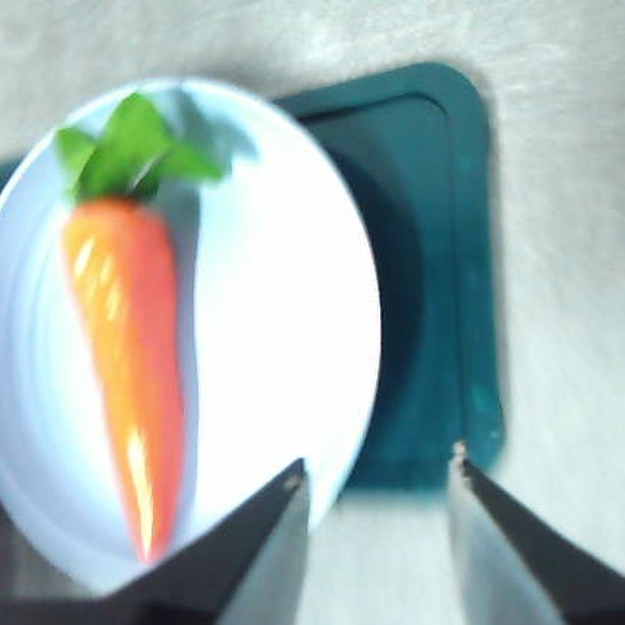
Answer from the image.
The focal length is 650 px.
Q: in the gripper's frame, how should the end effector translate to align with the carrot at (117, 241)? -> Lining the jaws up with the carrot at (117, 241) requires a translation of 0.095 m left and 0.022 m up.
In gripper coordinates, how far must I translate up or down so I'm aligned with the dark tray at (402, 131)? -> The gripper's vertical error to the dark tray at (402, 131), expressed in its own frame, is 0.059 m up.
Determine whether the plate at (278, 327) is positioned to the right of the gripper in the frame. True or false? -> False
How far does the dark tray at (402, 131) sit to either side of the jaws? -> Seen from the wrist camera, the dark tray at (402, 131) is offset from the fingertips by 0.007 m right.
